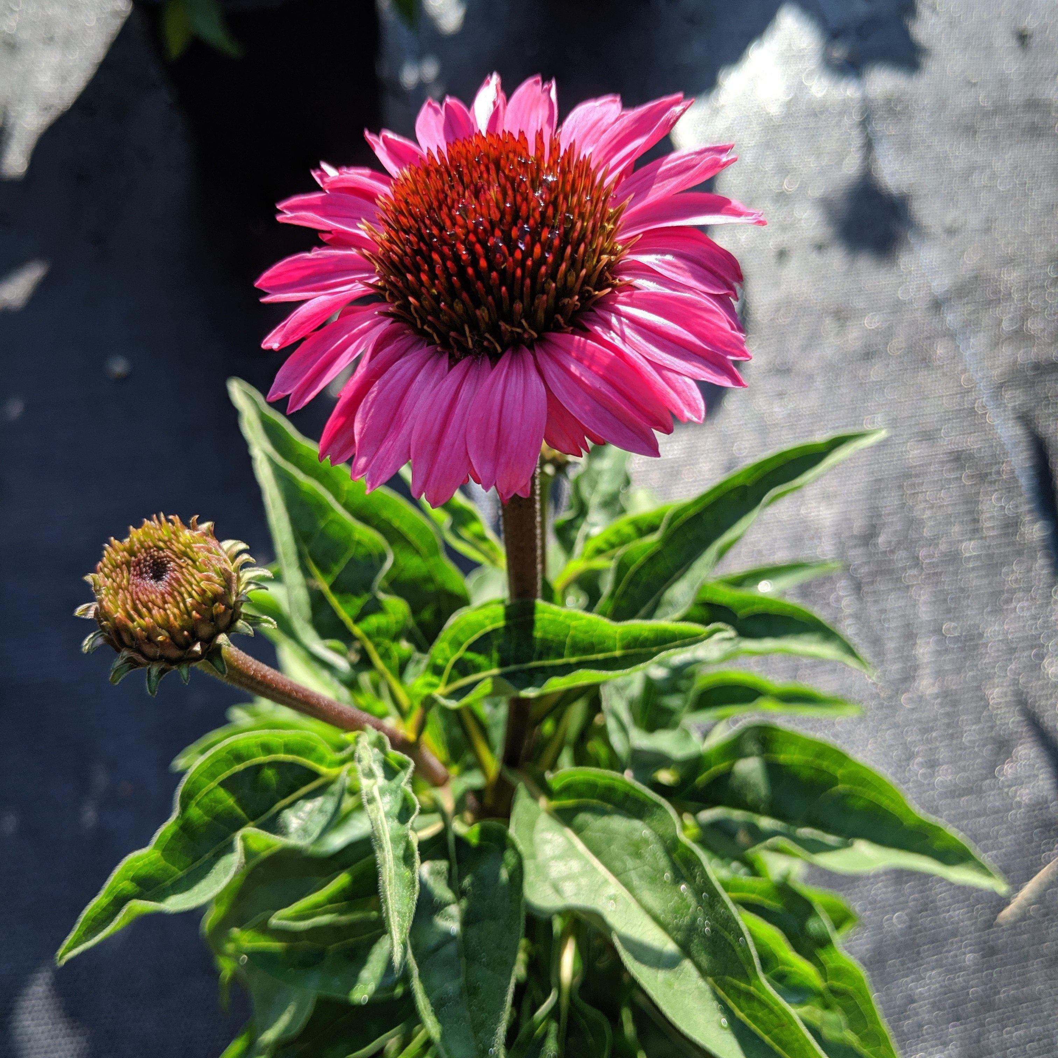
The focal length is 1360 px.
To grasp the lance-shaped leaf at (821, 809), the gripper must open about 28mm.
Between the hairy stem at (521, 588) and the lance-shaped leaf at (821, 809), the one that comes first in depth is the hairy stem.
